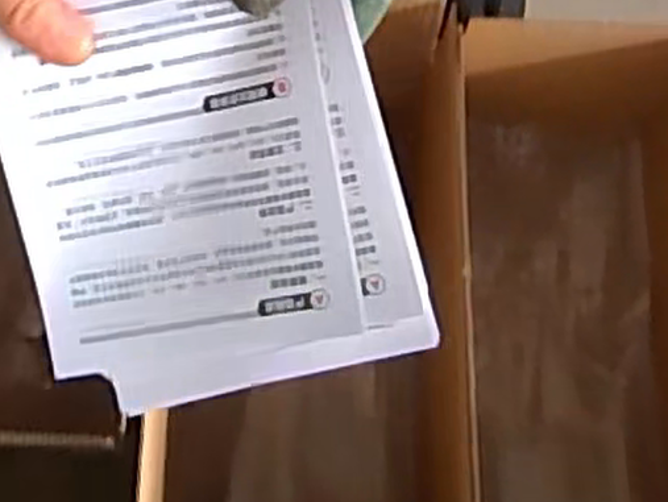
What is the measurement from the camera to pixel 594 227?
77.8 cm

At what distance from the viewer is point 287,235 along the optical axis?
0.395 meters

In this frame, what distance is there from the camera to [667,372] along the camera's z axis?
71.1cm

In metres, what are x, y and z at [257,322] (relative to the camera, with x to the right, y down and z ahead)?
(-0.031, 0.028, 0.402)

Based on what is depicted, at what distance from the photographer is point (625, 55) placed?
0.779 metres

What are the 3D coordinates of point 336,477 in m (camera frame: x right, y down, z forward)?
(0.002, 0.164, 0.729)

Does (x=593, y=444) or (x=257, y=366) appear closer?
(x=257, y=366)

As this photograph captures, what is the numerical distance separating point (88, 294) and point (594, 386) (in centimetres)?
46.1

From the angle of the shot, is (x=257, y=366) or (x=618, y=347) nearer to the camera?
(x=257, y=366)

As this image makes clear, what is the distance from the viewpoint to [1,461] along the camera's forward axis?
0.726 metres

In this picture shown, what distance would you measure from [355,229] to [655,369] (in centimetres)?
42.2

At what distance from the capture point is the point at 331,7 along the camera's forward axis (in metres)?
0.382

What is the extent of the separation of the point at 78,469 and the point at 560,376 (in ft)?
1.224

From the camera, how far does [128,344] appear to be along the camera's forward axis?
0.418 meters

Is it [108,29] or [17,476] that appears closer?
[108,29]

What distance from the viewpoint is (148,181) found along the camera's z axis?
409 millimetres

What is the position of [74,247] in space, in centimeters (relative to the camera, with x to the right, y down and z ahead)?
(-11.0, -0.2, 41.5)

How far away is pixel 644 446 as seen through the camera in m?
0.725

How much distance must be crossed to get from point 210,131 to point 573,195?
0.448 meters

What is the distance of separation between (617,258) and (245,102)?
45.7 centimetres

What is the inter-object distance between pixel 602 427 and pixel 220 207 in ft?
1.472
